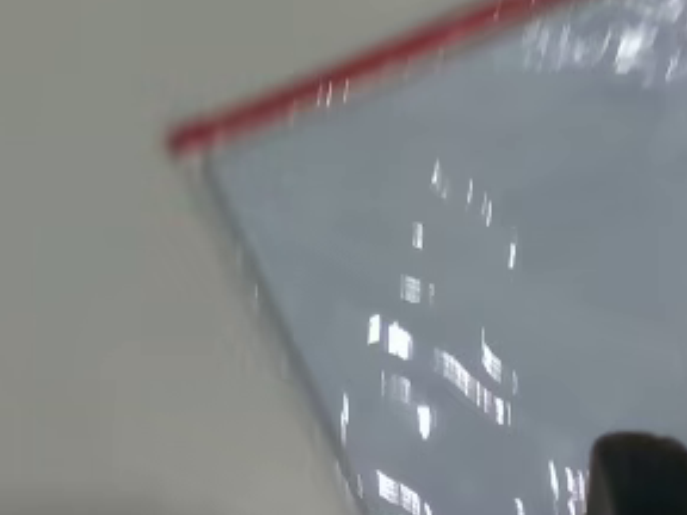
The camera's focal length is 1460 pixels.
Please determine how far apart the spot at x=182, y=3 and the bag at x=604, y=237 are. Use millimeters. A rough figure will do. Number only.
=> 184
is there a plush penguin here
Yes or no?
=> no
